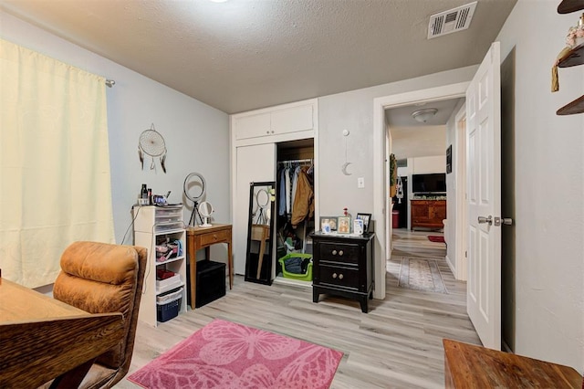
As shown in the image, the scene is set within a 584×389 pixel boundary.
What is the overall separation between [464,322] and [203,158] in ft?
10.4

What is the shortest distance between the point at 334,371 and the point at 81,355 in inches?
54.2

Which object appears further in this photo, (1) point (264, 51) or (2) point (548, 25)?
(1) point (264, 51)

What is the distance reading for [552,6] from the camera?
44.3 inches

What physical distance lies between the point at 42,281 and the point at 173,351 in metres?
1.02

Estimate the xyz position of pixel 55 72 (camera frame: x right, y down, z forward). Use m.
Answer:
(-1.70, -0.87, 1.75)

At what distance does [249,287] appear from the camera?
9.87 ft

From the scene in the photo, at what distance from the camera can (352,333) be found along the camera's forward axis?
1961mm

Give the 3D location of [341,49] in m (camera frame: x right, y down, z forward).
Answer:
(0.40, -1.17, 1.97)

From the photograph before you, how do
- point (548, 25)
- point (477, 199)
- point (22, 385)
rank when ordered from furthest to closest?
point (477, 199)
point (548, 25)
point (22, 385)

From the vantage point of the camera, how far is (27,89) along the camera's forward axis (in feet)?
5.32

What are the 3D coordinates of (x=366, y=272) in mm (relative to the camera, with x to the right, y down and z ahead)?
(702, 737, 2305)

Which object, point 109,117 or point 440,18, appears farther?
point 109,117

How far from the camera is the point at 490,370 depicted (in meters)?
0.80

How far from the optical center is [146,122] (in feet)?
7.94

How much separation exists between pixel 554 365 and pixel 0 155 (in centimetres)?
290

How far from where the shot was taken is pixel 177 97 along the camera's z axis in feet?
9.00

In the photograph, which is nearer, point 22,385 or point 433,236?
point 22,385

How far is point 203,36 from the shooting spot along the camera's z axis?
5.88 ft

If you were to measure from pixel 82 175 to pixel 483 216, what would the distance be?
9.80 ft

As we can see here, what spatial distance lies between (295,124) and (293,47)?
1.17 metres

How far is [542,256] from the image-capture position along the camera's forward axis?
122 centimetres

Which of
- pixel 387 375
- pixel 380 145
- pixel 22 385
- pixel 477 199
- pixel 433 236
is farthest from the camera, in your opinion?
pixel 433 236
